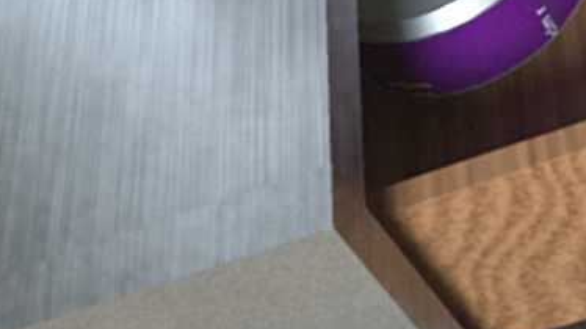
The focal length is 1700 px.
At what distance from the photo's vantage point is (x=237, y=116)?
0.402m

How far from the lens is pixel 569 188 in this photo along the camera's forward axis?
0.402m

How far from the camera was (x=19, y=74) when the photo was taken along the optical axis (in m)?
0.453

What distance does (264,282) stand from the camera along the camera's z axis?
381 millimetres
